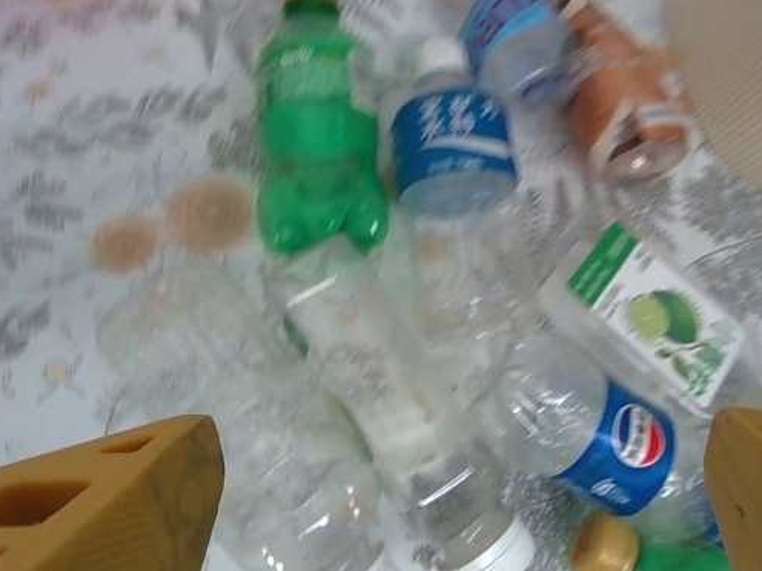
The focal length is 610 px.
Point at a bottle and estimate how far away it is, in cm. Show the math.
Pixel: (323, 192)
Endpoints: (260, 113), (374, 112)
Apparent size = √((374 − 260)² + (113 − 112)²) = 114 px
True size ≈ 5.5 cm
Distance = focal length × true size ÷ apparent size = 610 × 5.5 ÷ 114 = 29.4 cm
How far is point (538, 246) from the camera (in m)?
0.354
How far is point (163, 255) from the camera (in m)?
0.299
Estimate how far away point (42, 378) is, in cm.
26.6
